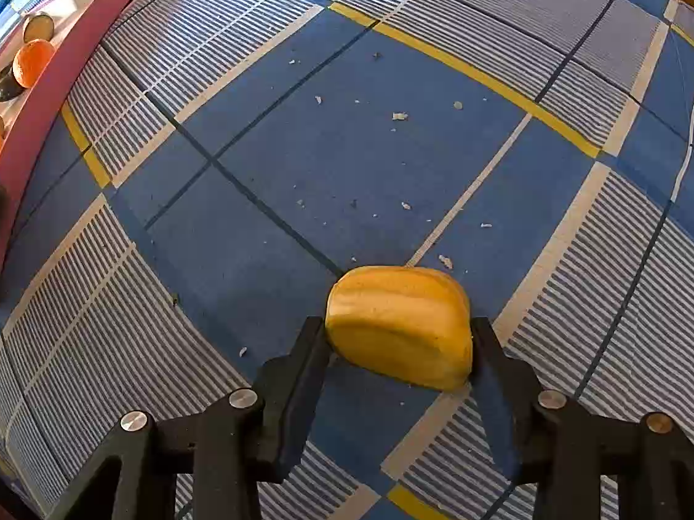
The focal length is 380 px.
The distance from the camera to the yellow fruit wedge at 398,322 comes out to 100 millimetres.
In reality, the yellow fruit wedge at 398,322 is 42 millimetres wide.
